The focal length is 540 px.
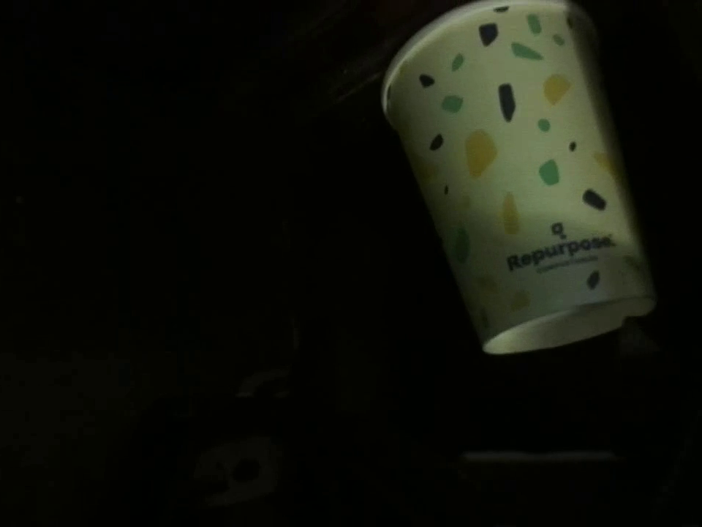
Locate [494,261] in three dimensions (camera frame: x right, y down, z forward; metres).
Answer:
(0.048, -0.001, 0.176)

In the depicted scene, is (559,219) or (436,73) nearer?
(559,219)

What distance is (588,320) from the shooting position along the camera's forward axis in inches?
7.79

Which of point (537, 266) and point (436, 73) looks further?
point (436, 73)

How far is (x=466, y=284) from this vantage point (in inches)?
7.50

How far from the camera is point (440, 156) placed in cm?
19.6

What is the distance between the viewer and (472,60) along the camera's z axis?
0.19 metres

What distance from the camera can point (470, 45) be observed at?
7.60 inches

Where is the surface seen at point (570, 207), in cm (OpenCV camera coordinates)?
(7.0, -1.8, 16.9)

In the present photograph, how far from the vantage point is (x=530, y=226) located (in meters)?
0.17

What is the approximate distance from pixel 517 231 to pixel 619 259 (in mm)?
33

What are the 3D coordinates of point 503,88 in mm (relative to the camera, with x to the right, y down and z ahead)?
(53, -61, 185)

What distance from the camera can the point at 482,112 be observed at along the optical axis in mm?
186

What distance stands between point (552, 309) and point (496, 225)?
33 millimetres

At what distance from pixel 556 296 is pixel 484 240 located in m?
0.03

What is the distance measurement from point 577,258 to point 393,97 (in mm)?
103

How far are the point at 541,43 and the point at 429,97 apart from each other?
0.04 meters

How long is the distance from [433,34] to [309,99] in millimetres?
64

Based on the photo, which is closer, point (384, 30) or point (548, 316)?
point (548, 316)

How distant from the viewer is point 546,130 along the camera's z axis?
0.582 feet

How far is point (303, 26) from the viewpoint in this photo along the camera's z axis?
203mm
